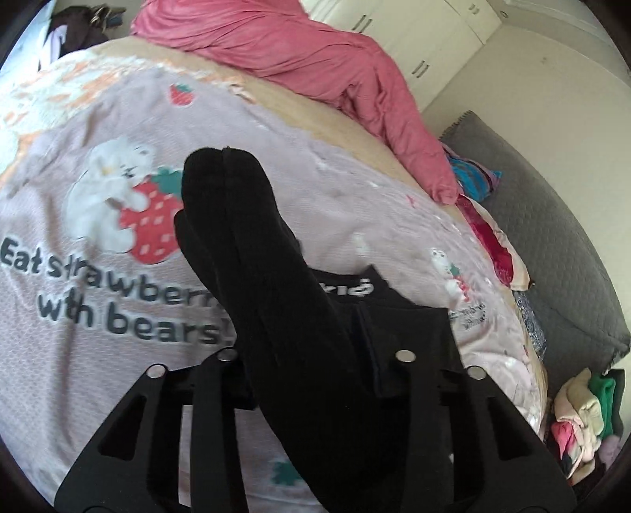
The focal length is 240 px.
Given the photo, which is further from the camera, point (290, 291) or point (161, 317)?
point (161, 317)

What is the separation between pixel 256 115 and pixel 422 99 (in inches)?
105.18

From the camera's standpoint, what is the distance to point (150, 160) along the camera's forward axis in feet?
0.70

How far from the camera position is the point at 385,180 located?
591 mm

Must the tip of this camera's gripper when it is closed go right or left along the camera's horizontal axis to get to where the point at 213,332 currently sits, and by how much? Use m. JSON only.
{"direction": "left", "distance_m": 0.079}

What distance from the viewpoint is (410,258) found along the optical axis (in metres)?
0.41

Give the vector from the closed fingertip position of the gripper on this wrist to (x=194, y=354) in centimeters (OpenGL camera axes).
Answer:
(-8.8, -4.0, -1.9)

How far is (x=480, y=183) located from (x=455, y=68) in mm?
1805

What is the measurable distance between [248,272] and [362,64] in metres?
1.05

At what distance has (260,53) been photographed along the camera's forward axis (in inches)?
24.30

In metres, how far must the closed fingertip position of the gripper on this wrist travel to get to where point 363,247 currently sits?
0.23

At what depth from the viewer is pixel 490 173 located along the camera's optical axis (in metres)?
1.28

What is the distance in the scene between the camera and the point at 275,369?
0.238ft

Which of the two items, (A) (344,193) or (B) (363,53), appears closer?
(A) (344,193)

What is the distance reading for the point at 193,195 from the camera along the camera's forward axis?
0.12 metres

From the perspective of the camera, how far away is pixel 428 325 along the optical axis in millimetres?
304

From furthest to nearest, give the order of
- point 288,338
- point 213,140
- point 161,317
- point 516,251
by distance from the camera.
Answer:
point 516,251 > point 213,140 > point 161,317 > point 288,338

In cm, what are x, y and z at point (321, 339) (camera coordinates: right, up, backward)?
(0.2, -3.0, -8.0)

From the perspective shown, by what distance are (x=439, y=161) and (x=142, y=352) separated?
1173 mm

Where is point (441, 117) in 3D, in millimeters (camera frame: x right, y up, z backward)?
(1401, 1487, -2125)

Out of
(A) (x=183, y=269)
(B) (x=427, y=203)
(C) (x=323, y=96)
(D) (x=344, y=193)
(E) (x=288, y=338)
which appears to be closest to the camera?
(E) (x=288, y=338)

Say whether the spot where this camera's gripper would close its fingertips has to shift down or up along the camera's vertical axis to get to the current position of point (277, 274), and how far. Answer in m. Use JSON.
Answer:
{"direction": "up", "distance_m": 0.026}

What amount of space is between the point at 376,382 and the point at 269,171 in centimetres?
30.6

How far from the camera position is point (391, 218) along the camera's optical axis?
46.1 cm

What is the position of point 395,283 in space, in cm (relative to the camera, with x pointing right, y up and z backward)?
(11.4, -4.6, -33.3)

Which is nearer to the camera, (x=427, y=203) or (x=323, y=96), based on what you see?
(x=427, y=203)

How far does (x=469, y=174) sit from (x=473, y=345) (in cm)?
130.9
